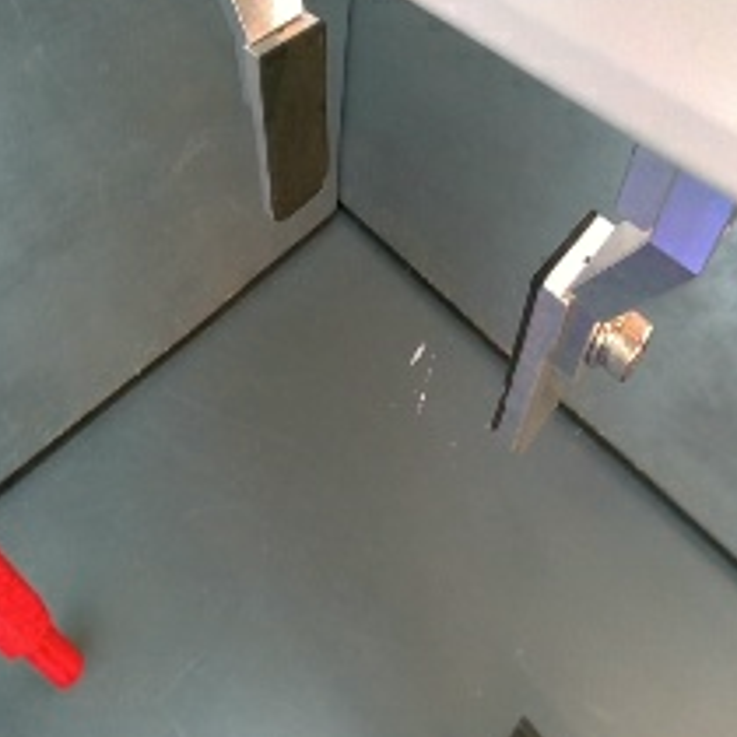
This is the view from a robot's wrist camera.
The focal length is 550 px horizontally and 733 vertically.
camera to the red peg at pixel (5,605) distance pls
Answer:
8.3 inches
Which is closer to where the photo was taken from, point (626,573) or point (679,107)?
Answer:
Point (679,107)
What's the difference between how far point (507,503) is and how far point (338,721) is from the camera?
Answer:
2.4 inches
dist point (96,535) to the red peg at pixel (5,605)?
Answer:
3.8 inches
is the camera less than 31 inches away from point (408,159)
(Y/N)
Answer:
Y
how far apart point (408,159) and point (679,107)
Answer:
13.7 inches
